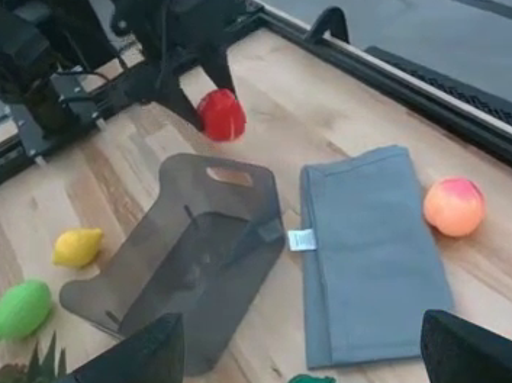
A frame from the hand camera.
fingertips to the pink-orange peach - 339 mm
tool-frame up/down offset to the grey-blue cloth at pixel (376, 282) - down by 118 mm
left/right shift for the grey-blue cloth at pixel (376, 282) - right by 90 mm
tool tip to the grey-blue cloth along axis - 278 mm
